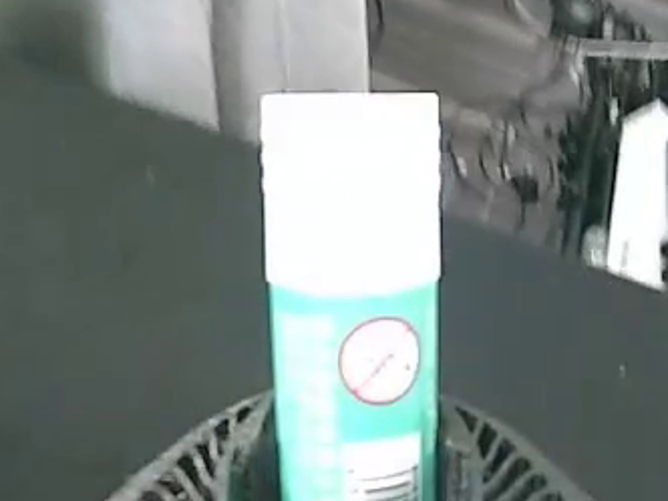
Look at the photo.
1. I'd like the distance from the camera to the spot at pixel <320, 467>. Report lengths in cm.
I'd estimate 12.3 centimetres.
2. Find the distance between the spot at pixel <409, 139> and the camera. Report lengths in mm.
Depth: 115 millimetres.
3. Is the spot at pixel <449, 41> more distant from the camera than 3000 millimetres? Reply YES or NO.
NO
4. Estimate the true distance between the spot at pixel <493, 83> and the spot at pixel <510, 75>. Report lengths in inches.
Somewhere around 1.5 inches.
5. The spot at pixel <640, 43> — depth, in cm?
164.0 centimetres or so.
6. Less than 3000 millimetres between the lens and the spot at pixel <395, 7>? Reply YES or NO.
YES
